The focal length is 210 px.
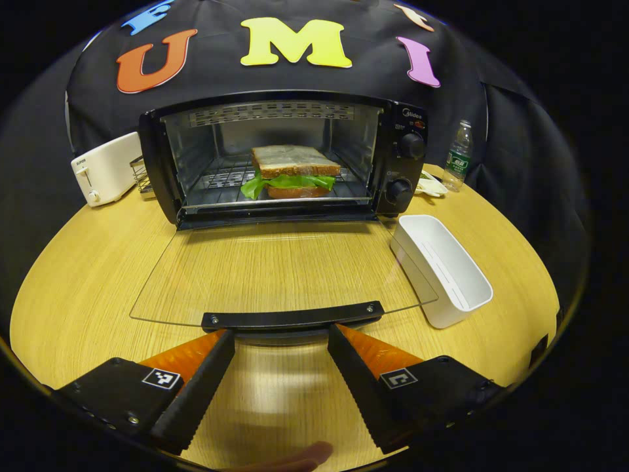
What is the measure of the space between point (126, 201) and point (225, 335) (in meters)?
0.452

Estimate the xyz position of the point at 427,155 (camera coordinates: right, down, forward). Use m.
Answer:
(0.445, -0.347, 0.664)

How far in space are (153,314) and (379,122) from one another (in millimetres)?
334

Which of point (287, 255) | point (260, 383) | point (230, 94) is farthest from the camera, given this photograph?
point (287, 255)

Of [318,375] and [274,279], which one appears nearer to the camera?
[318,375]

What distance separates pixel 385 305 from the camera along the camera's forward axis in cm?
18.9

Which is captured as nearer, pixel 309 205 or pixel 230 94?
pixel 230 94

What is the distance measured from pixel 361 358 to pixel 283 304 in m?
0.106

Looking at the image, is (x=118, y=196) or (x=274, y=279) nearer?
(x=274, y=279)

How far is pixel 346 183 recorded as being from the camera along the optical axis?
0.968 ft

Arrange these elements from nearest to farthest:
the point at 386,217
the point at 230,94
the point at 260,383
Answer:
the point at 260,383
the point at 230,94
the point at 386,217

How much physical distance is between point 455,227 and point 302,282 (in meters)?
0.289

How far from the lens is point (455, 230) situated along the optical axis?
11.92 inches

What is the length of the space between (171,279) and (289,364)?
164 millimetres

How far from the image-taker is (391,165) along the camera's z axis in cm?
22.9

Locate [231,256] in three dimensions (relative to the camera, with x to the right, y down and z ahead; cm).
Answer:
(-9.6, 2.7, 23.0)

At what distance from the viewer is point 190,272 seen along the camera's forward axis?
0.668 ft

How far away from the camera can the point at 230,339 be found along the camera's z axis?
4.70 inches

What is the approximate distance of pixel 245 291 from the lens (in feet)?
0.634

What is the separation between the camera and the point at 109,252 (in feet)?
0.676

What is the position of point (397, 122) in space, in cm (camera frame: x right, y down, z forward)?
(9.8, -14.3, 18.9)

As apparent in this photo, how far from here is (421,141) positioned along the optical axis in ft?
0.649

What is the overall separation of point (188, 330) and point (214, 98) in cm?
25.5
